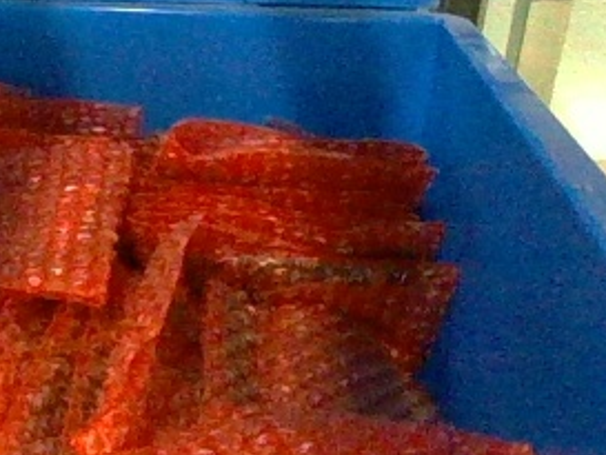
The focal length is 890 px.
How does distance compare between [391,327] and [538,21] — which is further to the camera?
[538,21]

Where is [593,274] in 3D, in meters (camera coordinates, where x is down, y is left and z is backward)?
(0.013, -0.081, -0.264)

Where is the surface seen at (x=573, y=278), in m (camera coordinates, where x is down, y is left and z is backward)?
(0.015, -0.080, -0.279)

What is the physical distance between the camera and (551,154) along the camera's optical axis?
31.6cm

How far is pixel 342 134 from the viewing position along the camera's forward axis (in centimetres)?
53.1

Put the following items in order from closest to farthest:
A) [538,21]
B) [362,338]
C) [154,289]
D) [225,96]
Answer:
[154,289], [362,338], [225,96], [538,21]

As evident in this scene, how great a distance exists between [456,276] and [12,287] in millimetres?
196

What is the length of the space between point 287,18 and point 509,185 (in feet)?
0.665

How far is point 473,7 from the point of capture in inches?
31.72

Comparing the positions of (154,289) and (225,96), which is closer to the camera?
(154,289)

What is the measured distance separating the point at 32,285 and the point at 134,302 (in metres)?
0.043

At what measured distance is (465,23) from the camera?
0.498 meters

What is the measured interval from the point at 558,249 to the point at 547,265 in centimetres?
1.0

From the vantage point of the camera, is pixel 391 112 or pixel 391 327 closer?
pixel 391 327

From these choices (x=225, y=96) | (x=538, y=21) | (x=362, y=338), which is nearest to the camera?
(x=362, y=338)

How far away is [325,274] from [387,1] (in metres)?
0.191

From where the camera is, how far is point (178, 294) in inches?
14.02

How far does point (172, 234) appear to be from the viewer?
0.389 m

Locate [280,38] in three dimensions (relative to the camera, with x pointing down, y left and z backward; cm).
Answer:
(-10.8, 1.3, -50.6)

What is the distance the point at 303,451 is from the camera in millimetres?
262

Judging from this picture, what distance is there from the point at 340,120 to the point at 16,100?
0.187 meters

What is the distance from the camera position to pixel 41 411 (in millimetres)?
306

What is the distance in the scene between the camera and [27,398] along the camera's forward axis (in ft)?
1.017
